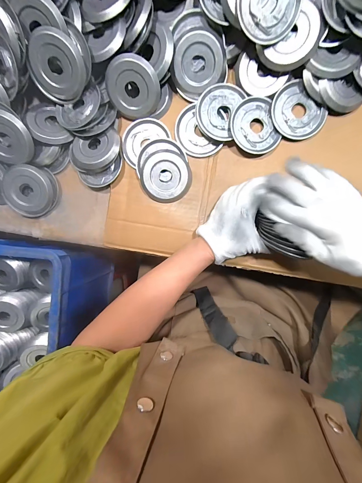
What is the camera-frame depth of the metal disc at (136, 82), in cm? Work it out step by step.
Edges: (132, 53), (132, 120)
Actual span across the view ~ 10.6 cm
Span in the image = 120 - 53 = 67 px
Focal length ~ 230 px
Depth = focal length * actual span / span in the image = 230 * 10.6 / 67 = 36.4 cm
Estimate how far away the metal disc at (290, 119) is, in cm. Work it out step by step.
Edges: (278, 91), (314, 135)
Actual span across the view ~ 8.8 cm
Span in the image = sqrt((314 - 278)**2 + (135 - 91)**2) = 57 px
Depth = focal length * actual span / span in the image = 230 * 8.8 / 57 = 35.5 cm
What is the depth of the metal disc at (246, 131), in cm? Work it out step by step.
Edges: (255, 97), (255, 155)
Actual span across the view ~ 9.2 cm
Span in the image = 155 - 97 = 58 px
Depth = focal length * actual span / span in the image = 230 * 9.2 / 58 = 36.5 cm
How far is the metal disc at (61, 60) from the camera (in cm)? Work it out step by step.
Edges: (33, 30), (77, 99)
Actual span across the view ~ 12.7 cm
Span in the image = sqrt((77 - 33)**2 + (99 - 30)**2) = 82 px
Depth = focal length * actual span / span in the image = 230 * 12.7 / 82 = 35.6 cm
